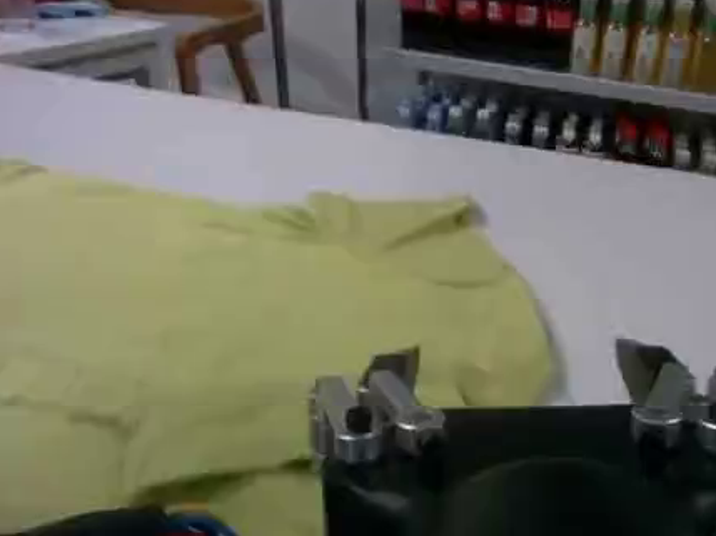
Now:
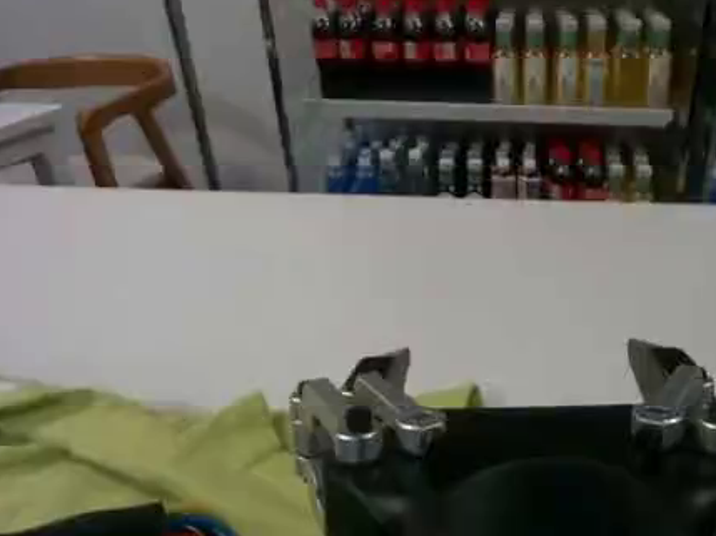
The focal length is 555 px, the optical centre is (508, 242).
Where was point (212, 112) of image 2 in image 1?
[295, 54]
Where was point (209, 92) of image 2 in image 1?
[294, 34]
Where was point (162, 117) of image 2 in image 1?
[250, 52]
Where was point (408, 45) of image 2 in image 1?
[491, 5]
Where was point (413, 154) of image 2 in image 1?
[481, 114]
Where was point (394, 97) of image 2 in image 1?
[471, 55]
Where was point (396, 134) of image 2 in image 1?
[467, 93]
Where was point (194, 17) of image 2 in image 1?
out of view
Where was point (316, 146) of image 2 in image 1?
[389, 95]
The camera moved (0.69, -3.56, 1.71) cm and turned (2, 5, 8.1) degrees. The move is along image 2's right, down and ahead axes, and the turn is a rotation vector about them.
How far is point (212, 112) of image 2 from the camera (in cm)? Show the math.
In image 1: (295, 54)
Lens distortion: small
Without the rotation = (295, 54) rotated by (-2, -5, -8.1) degrees = (216, 104)
Disparity in y = 104 - 112 = -8 px, too small to triangulate
Depth: about 199.3 cm
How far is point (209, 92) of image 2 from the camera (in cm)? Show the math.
In image 1: (294, 34)
Lens distortion: small
Without the rotation = (294, 34) rotated by (-2, -5, -8.1) degrees = (212, 84)
Disparity in y = 84 - 92 = -8 px, too small to triangulate
Depth: about 196.0 cm
